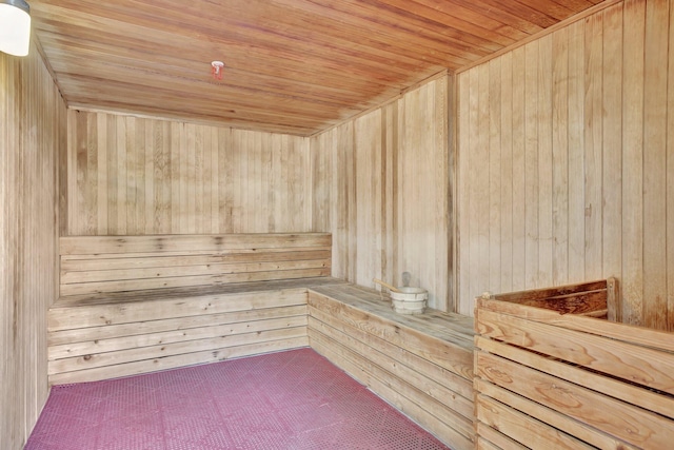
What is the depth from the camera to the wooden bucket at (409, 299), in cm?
267.0
